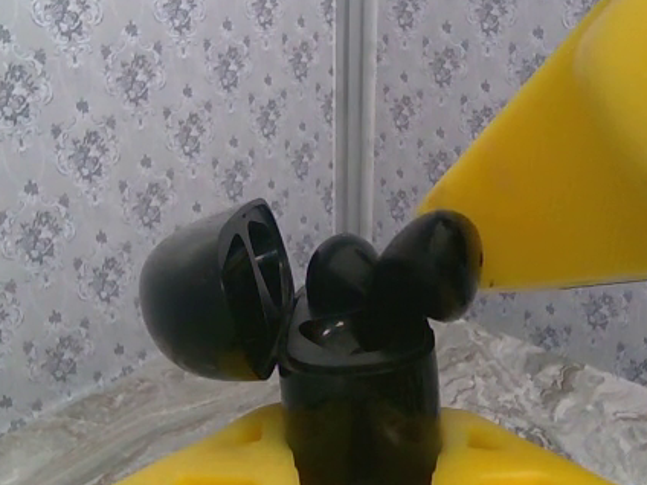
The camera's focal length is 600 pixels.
Estimate the distance that separates the domed lid at (215, 293) and the black charging case at (357, 430). Answer in a sentence.
=> The domed lid at (215, 293) and the black charging case at (357, 430) sit about 23 millimetres from each other.
Give the 3D distance separating point (450, 228) and point (383, 0). Answer in a sentence.
=> Measured in 3D, the distance from point (450, 228) to point (383, 0) is 747 millimetres.
Tell me the distance from the viewpoint to the black charging case at (357, 430). Answer in a sentence.
=> The distance between the camera and the black charging case at (357, 430) comes out to 69 millimetres.
The domed lid at (215, 293) — depth? Answer in a sentence.
=> The z-distance from the camera to the domed lid at (215, 293) is 68 millimetres.
What distance is point (57, 92) from the camera at? Answer in a sentence.
=> The camera is separated from point (57, 92) by 538 millimetres.
Guess how far point (450, 228) is from the lens. Answer in a sentence.
=> The distance from the camera to point (450, 228) is 78 millimetres.
What is the distance between the camera and point (383, 0)? Answer in a sentence.
=> The z-distance from the camera to point (383, 0) is 755 millimetres.
In this picture, how far from the camera is point (168, 26)? Answer in a sentence.
=> Along the camera's viewing axis, point (168, 26) is 602 millimetres out.
